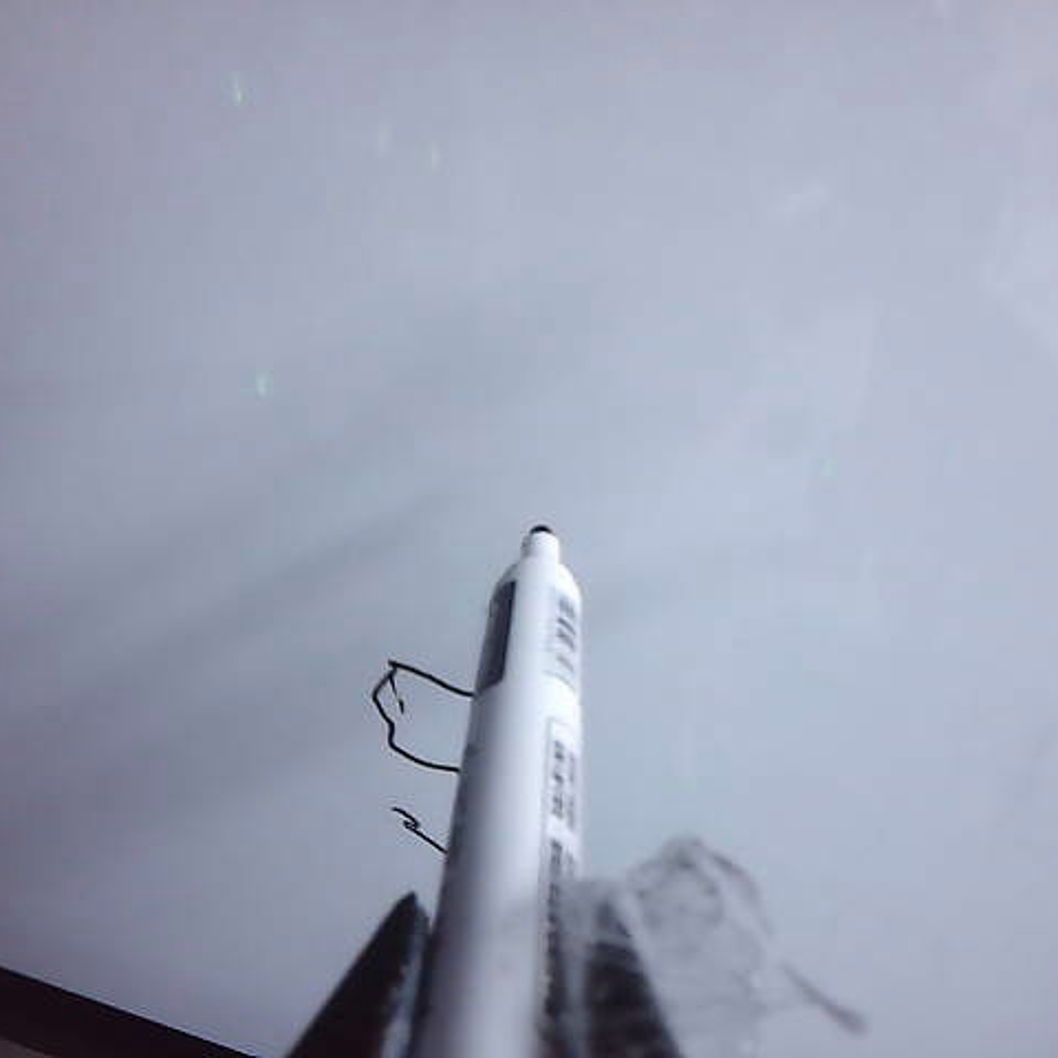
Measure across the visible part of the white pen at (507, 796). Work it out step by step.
True size ≈ 1.4 cm
Endpoints: (460, 788), (579, 809)
Apparent size = √((579 − 460)² + (809 − 788)²) = 121 px
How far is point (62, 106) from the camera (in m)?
0.371
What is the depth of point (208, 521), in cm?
43.4
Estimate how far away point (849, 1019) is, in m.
0.467
